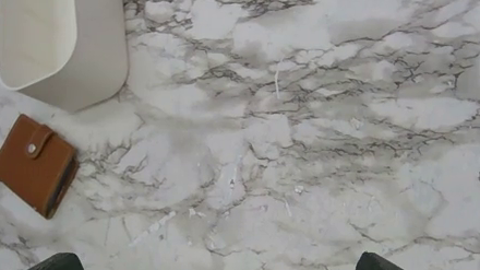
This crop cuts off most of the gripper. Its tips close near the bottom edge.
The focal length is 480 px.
Query: How far are the tips of the gripper jaws from the brown leather card holder at (33, 167) in mm? A rough figure will do. Answer in JSON.
Result: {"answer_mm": 414}
